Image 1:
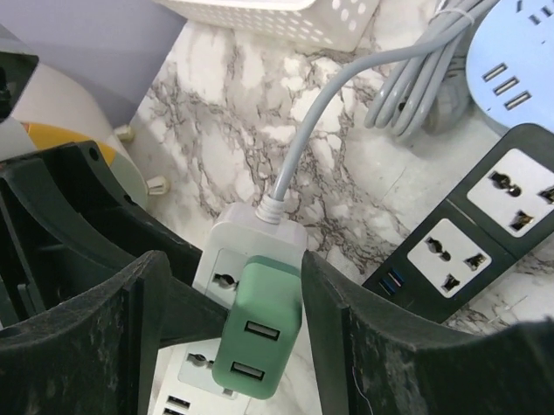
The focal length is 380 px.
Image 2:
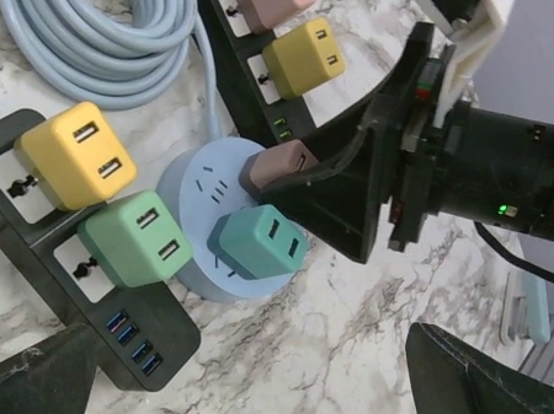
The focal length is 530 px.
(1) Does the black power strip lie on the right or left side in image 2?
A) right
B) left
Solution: B
